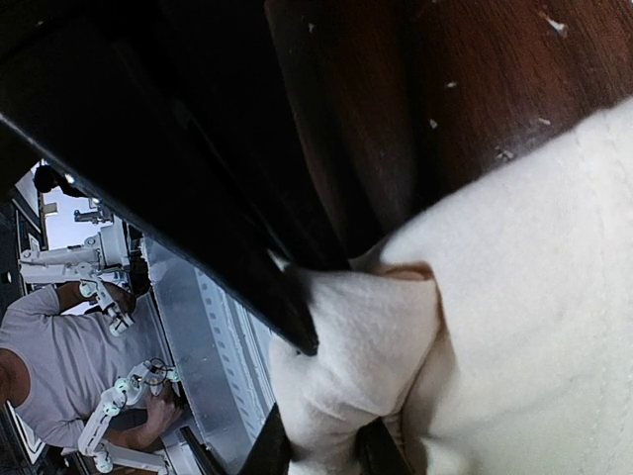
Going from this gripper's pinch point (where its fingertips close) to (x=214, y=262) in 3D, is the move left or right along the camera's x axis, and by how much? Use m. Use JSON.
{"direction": "left", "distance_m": 0.020}

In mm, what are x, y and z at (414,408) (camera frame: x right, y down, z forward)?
(25, 46, 79)

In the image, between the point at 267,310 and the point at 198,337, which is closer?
the point at 267,310

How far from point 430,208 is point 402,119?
0.02 meters

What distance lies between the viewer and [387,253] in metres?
0.07

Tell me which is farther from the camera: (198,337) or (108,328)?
(108,328)

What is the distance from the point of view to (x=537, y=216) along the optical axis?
0.157ft

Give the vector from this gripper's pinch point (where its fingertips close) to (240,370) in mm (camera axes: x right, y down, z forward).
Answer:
(-55, 35, 115)

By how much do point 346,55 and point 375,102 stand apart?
0.02m

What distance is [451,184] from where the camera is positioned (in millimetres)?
68

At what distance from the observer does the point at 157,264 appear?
0.45 m

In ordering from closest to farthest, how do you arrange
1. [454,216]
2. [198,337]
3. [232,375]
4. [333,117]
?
[454,216] < [333,117] < [232,375] < [198,337]

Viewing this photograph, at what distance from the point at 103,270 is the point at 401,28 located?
91.6 centimetres

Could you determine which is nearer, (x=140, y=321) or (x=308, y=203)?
(x=308, y=203)

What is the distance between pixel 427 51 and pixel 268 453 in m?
0.10

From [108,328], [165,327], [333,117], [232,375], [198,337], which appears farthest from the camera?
[108,328]

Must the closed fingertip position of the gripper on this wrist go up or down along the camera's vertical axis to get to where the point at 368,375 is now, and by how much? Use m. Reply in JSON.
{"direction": "up", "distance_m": 0.026}

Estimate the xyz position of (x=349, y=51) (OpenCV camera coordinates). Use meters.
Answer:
(0.008, -0.051, 0.083)

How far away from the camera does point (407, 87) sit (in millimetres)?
71

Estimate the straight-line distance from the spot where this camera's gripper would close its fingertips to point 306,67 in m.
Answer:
0.11

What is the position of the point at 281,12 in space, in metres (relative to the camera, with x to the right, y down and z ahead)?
(-0.015, -0.082, 0.105)

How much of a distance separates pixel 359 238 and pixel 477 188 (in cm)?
4.3

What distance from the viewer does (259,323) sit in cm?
16.8

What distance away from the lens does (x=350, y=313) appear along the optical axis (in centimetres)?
6.7

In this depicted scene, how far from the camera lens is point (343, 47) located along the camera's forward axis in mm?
85

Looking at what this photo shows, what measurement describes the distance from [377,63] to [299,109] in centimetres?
3.8

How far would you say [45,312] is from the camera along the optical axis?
0.79 meters
